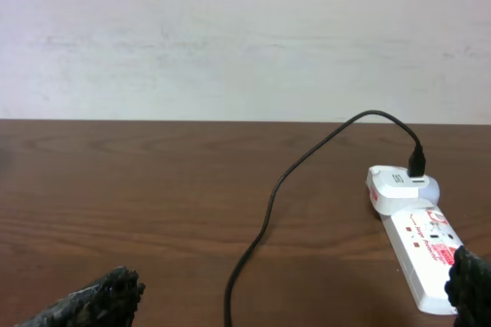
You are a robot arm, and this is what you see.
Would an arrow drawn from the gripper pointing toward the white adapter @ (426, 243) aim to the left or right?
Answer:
right
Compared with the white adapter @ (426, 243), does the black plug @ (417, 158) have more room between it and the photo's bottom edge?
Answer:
yes
